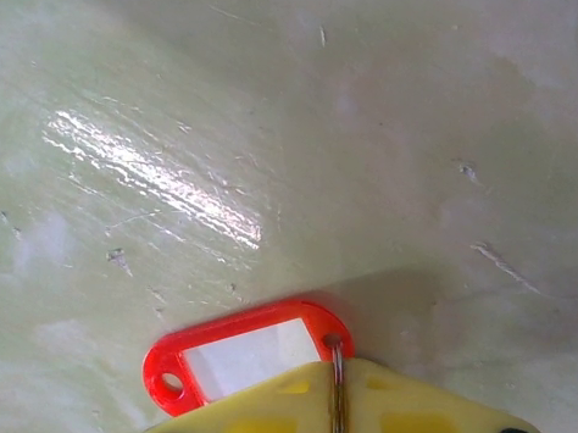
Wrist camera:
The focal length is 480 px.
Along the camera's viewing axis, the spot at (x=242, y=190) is 9.5 cm out.
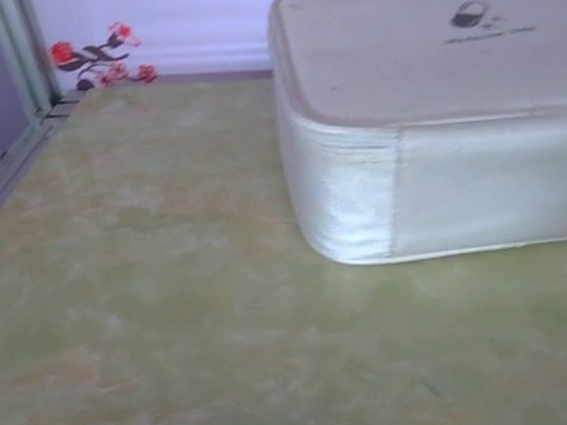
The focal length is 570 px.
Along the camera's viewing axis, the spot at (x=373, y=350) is 30.0 cm out.
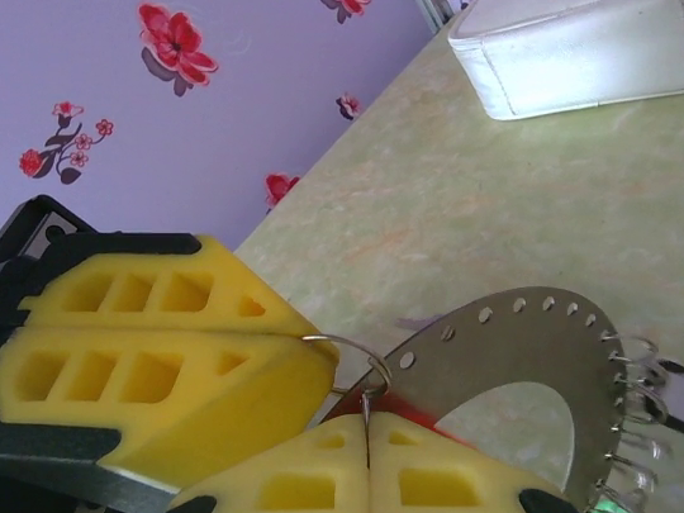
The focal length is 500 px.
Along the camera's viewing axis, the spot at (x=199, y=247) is 11.0 cm out.
